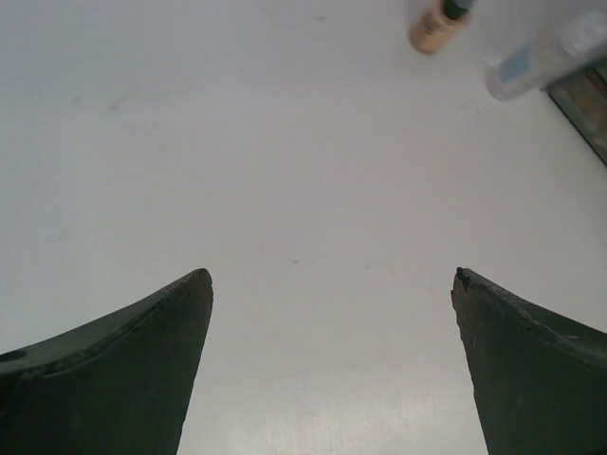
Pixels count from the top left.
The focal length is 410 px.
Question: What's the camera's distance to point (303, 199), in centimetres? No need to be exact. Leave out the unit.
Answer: 37

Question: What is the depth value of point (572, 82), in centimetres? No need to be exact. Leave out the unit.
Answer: 39

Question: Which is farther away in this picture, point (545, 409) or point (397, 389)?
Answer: point (397, 389)

